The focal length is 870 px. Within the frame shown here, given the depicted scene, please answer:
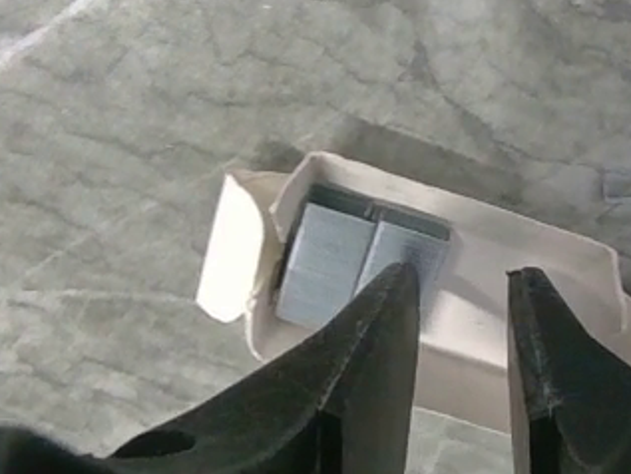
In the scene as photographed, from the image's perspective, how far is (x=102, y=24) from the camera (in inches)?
5.85

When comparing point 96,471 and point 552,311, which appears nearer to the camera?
point 96,471

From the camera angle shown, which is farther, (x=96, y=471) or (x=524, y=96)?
(x=524, y=96)

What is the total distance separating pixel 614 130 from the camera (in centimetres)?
13.8

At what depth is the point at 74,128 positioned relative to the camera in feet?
0.523

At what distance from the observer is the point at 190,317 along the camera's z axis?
176mm

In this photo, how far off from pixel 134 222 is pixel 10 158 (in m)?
0.023

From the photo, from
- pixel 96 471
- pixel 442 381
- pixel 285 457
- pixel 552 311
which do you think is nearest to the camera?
pixel 96 471

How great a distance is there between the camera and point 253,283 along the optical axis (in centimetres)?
15.7

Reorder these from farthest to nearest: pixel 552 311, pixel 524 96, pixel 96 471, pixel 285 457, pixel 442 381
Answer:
pixel 442 381 → pixel 524 96 → pixel 552 311 → pixel 285 457 → pixel 96 471

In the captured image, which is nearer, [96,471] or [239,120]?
[96,471]

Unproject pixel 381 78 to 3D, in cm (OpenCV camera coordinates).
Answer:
(1.1, -2.6, 14.3)

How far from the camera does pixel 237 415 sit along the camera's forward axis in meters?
0.088

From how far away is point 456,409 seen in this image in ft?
0.564

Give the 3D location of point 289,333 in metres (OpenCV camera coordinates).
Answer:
(-0.004, 0.018, 0.169)

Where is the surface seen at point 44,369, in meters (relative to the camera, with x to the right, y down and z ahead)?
(-0.053, 0.026, 0.190)

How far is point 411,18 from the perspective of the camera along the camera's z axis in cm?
13.6

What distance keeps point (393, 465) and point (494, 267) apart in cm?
4.2

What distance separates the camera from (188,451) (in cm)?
7.5

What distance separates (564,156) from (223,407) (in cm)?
7.9

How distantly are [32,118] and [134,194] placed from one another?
21 millimetres
